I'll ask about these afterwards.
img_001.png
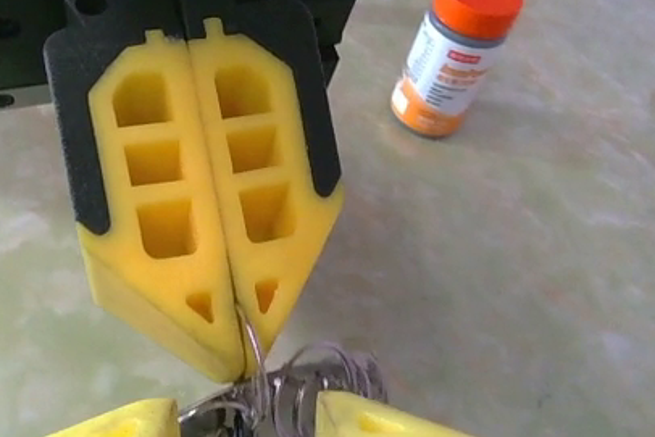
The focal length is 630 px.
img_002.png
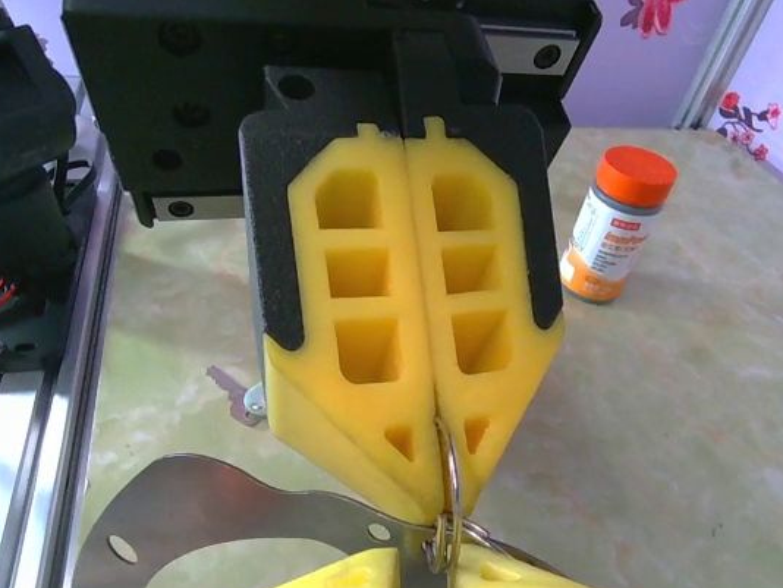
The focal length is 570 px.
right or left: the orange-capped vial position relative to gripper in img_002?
right
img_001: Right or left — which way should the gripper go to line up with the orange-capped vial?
right
